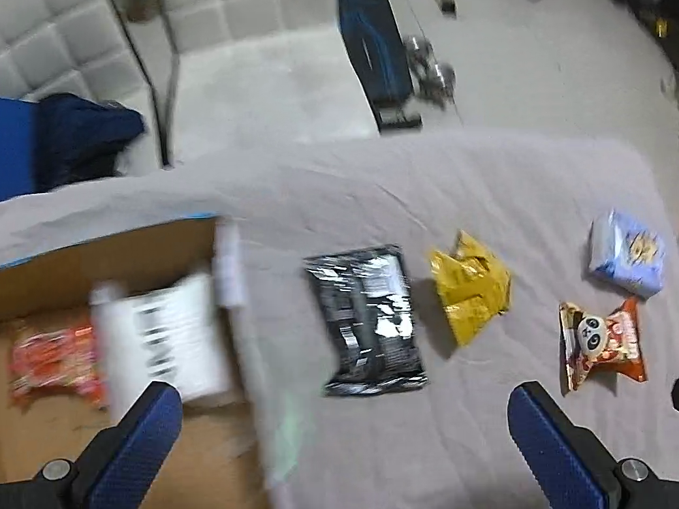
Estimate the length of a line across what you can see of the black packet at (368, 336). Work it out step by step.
Real span ≈ 12.3 cm
Edges: (355, 250), (377, 394)
Span in the image = sqrt((377 - 355)^2 + (394 - 250)^2) = 146 px
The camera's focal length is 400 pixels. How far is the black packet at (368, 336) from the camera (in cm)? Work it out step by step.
Distance from the camera = focal length * real span / span in the image = 400 * 12.3 / 146 = 33.7 cm
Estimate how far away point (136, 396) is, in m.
0.252
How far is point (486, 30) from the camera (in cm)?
146.7
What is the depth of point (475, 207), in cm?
36.6
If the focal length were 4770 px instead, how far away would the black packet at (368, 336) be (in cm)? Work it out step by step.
Distance from the camera = focal length * real span / span in the image = 4770 * 12.3 / 146 = 401.9 cm
